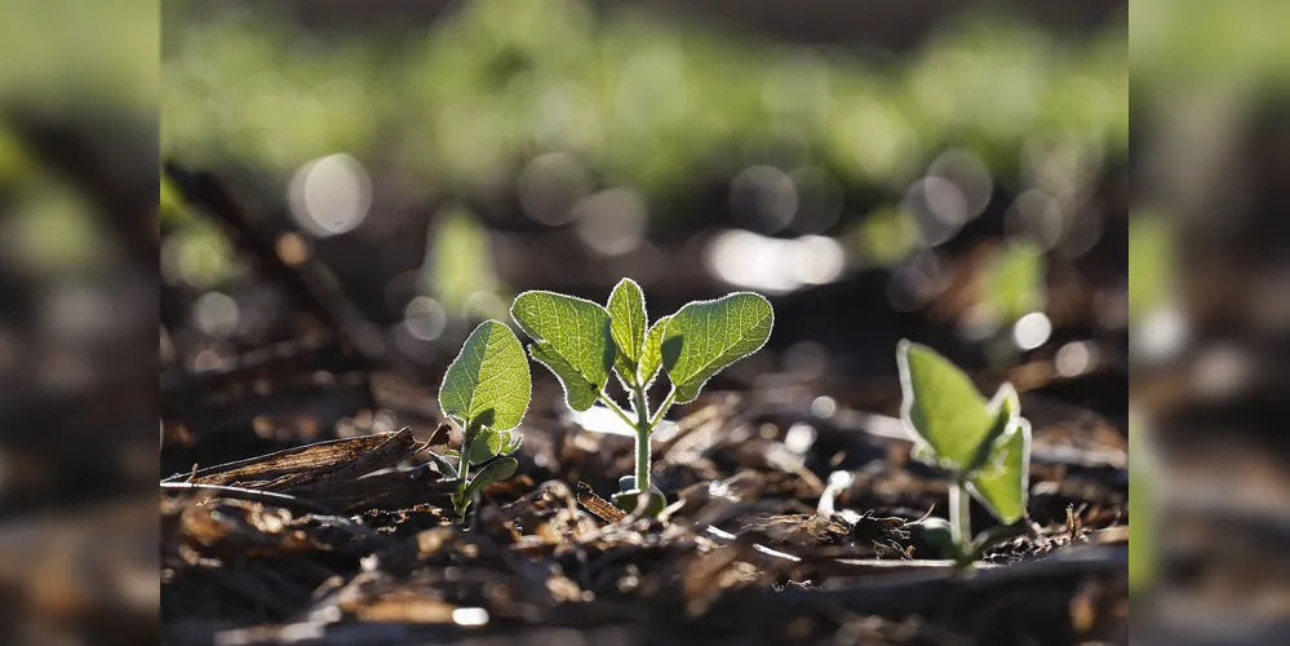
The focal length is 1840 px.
(1) The green leaf near (941, 406) width?
1. 21 millimeters 2. 44 millimeters
Solution: 1
(2) I'm curious how wide the tiny leaf sprout near (638, 358) is.
1. 31 millimeters 2. 63 millimeters 3. 44 millimeters 4. 91 millimeters
Solution: 2
(3) gripper aperture needed for the plant stem near (642, 442) (mm)?
Solution: 3 millimeters
(4) longest dimension the green leaf near (941, 406)
1. 37 millimeters 2. 132 millimeters 3. 70 millimeters 4. 251 millimeters
Solution: 1
